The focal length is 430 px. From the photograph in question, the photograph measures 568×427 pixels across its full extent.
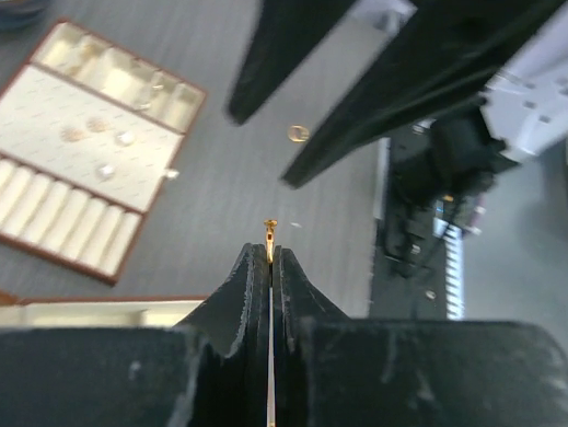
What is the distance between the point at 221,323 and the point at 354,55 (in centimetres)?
57.8

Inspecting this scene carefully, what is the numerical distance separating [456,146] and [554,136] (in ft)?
0.272

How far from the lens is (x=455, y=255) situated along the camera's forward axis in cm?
53.8

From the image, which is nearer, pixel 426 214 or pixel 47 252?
pixel 47 252

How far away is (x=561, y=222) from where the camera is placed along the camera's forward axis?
0.652 meters

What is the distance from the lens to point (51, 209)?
340 mm

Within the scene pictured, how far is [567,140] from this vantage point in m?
0.704

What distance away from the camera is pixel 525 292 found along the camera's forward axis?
1.858ft

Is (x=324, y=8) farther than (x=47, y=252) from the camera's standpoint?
No

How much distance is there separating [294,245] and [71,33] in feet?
0.997

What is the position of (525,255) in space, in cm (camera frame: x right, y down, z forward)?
(33.2, 5.8, 59.2)

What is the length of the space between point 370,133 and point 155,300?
0.728ft

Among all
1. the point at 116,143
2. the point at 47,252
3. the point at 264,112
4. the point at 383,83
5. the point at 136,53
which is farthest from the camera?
the point at 264,112

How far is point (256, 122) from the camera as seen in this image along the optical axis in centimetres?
48.2

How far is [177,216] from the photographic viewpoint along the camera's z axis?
1.329 feet

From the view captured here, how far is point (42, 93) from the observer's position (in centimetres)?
36.7

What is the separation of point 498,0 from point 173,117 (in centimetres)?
38.1

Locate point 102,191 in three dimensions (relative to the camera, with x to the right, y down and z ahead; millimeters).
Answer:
(-154, -19, 360)

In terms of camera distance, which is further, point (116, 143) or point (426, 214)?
point (426, 214)

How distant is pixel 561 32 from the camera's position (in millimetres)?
642

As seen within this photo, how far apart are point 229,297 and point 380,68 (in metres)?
0.074

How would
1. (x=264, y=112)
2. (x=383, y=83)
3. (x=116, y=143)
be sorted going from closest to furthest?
(x=383, y=83) → (x=116, y=143) → (x=264, y=112)

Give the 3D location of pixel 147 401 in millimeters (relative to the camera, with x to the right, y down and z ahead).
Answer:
(-10, 13, 31)
